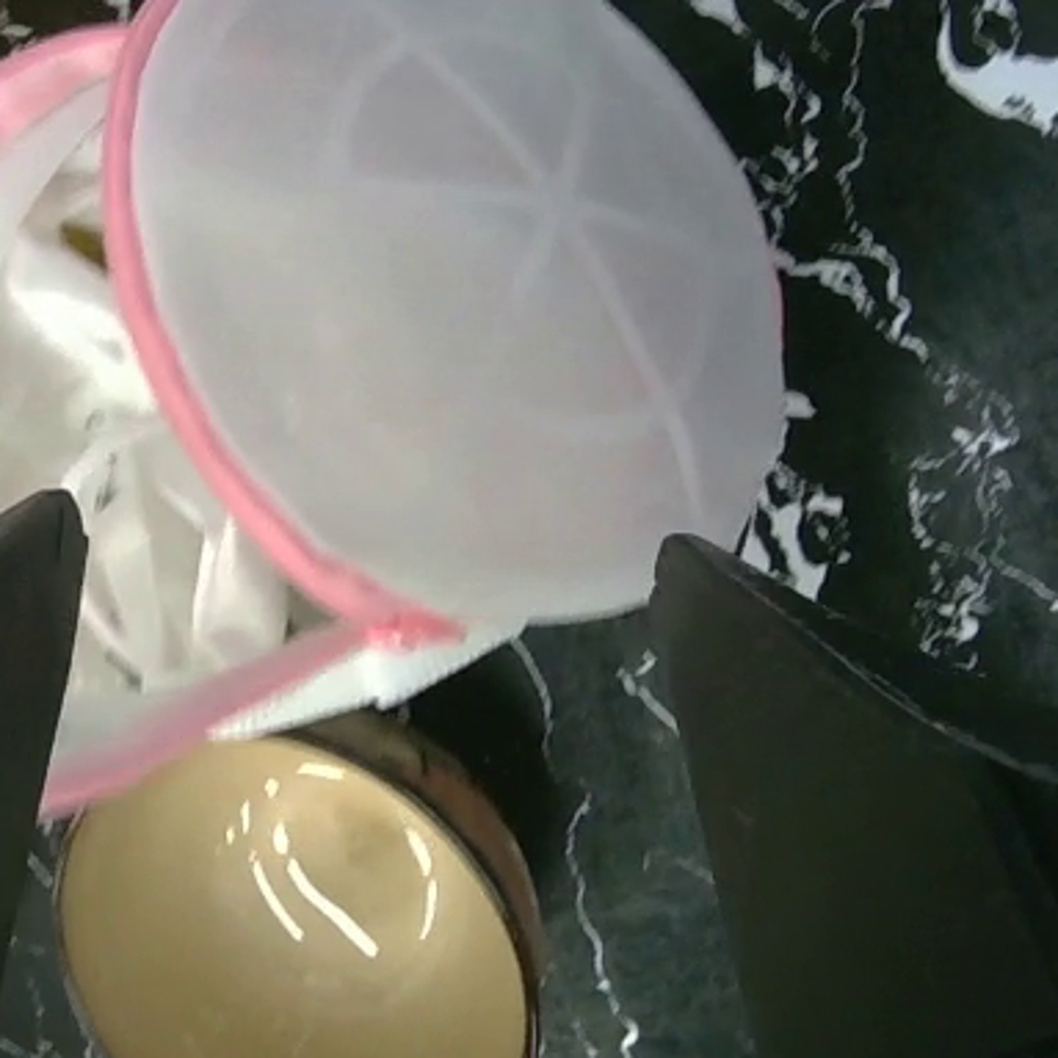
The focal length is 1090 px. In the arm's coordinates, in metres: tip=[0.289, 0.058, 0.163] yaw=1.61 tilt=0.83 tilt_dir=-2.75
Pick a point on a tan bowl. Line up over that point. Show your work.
Tan bowl: pixel (308, 899)
Where the gripper would land: (444, 509)
Offset right in the image ≈ -0.075 m
Offset up in the image ≈ -0.140 m
Image right, in the arm's axes = (cos(yaw), sin(yaw)) = (cos(1.61), sin(1.61)) = (-0.039, 0.999)
Image up, in the arm's axes = (-sin(yaw), cos(yaw)) = (-0.999, -0.039)
Move = offset right · image right + offset up · image up = -0.075 · (-0.039, 0.999) + (-0.140) · (-0.999, -0.039) = (0.143, -0.069) m
New position = tip + move = (0.289, 0.058) + (0.143, -0.069) = (0.432, -0.011) m
Length of the move = √(0.143² + (-0.069)²) = 0.159 m
Lined up to begin with (within 0.02 m)? 0.159 ≥ 0.02, so no
